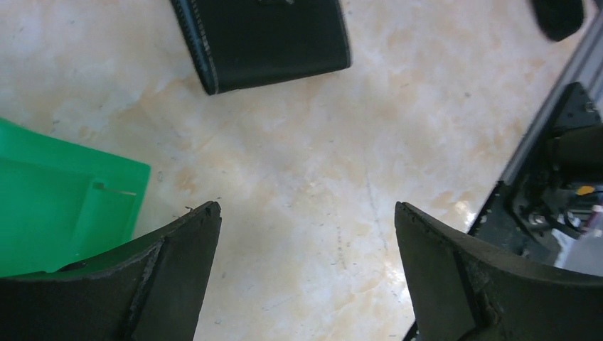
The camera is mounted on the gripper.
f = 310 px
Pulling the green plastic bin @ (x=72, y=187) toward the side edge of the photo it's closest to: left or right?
left
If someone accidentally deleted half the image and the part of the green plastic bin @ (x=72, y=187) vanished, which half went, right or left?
left
